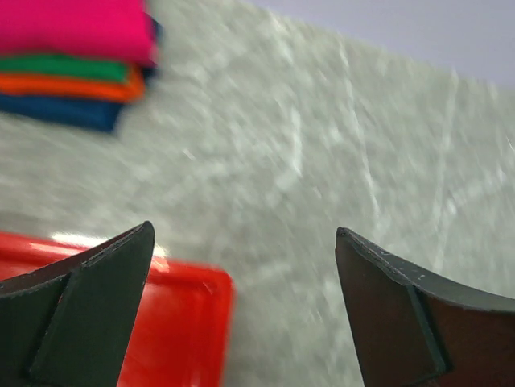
I need to center on the cloth at column 61, row 64. Shift left or right? Answer in a sentence.
Relative to the gripper, the cloth at column 61, row 64 is on the left.

Relative to my fingertips, how far to the side is the red tray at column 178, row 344? Answer in a sentence.
To be in line with the red tray, the fingertips should slide 7.6 cm left.

Distance of the cloth at column 61, row 64 from the lens? Answer in a sentence.
From where the picture was taken, the cloth at column 61, row 64 is about 31.1 cm away.

How far ahead of the fingertips is the red tray, measured along the gripper's pointing direction? Answer in a sentence.
Measured along the approach axis, the fingertips are short of the red tray by 0.6 cm.

